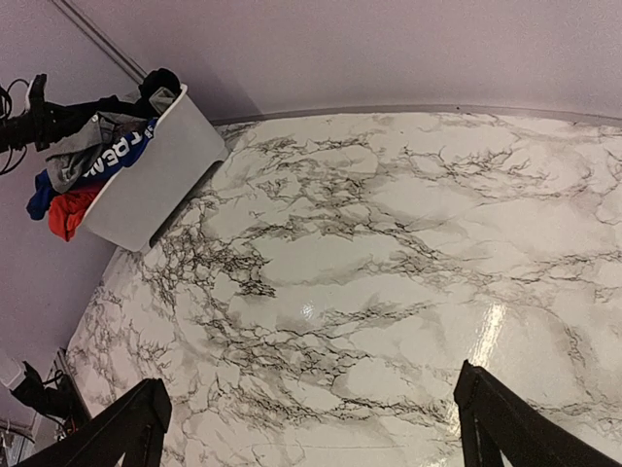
Depth comparison between pixel (518, 322) and pixel (317, 212): which is farther?
A) pixel (518, 322)
B) pixel (317, 212)
-> B
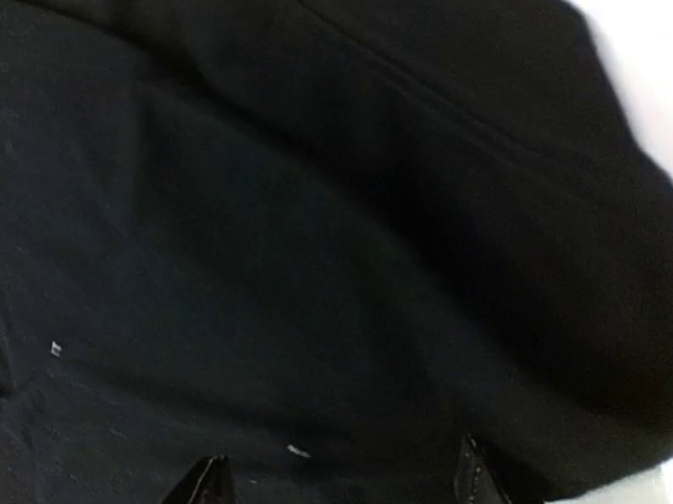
Depth comparison between pixel (407, 286) and pixel (608, 118): which is farther?
A) pixel (407, 286)
B) pixel (608, 118)
-> A
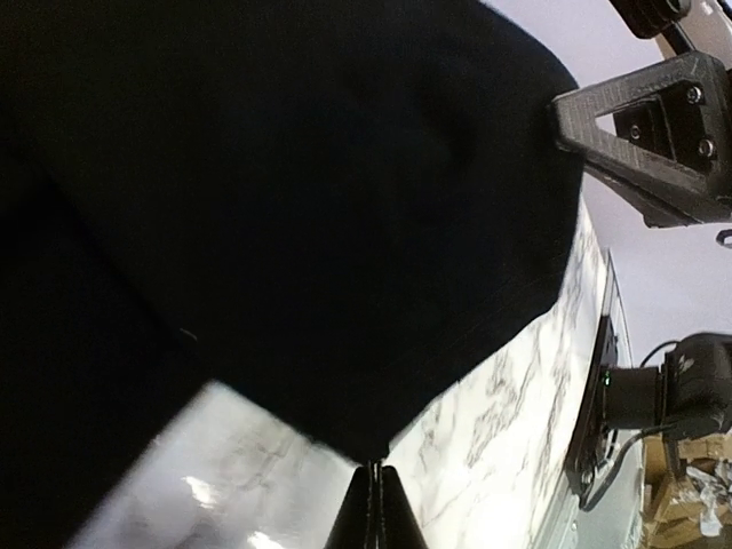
Depth comparison between pixel (658, 484) and pixel (112, 193): which is farther?
A) pixel (658, 484)
B) pixel (112, 193)
-> A
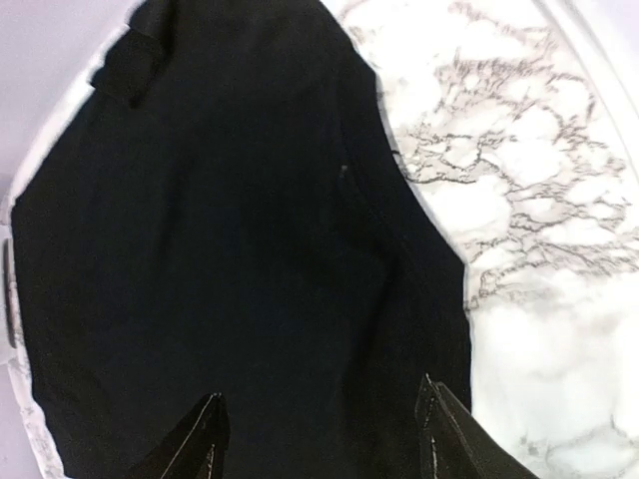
Depth comparison between pixel (17, 187) and pixel (175, 396): which is farther?
A) pixel (175, 396)
B) pixel (17, 187)
-> B
